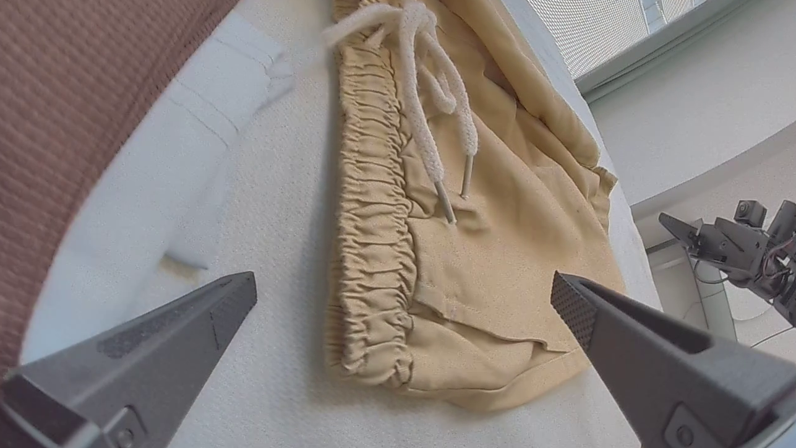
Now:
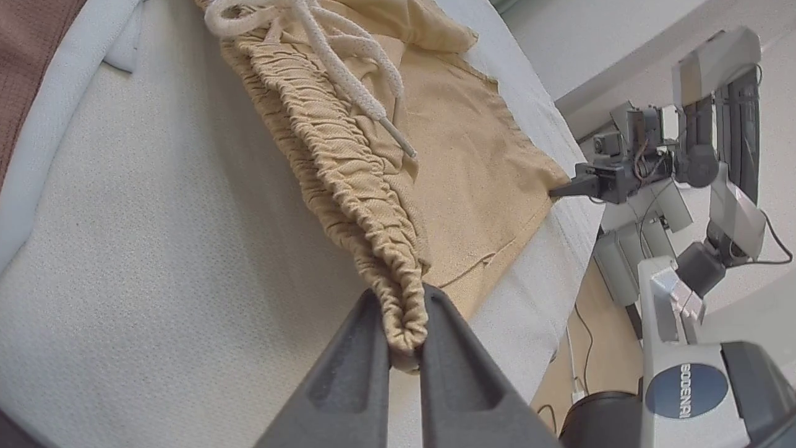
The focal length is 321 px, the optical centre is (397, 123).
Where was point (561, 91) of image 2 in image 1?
[635, 199]
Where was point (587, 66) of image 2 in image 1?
[666, 175]
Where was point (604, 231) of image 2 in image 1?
hidden
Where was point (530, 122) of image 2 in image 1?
[626, 255]
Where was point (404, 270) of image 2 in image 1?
on the gripper
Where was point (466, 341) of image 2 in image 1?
on the gripper
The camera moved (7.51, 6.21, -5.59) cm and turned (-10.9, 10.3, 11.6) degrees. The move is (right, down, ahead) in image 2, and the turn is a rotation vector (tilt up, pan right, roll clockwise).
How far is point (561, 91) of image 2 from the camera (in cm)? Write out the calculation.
In image 1: (635, 199)
Lens distortion: too large to triangulate
Estimated depth ~ 199.3 cm
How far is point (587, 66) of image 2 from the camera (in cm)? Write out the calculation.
In image 1: (666, 175)
Lens distortion: too large to triangulate
Estimated depth ~ 189.0 cm
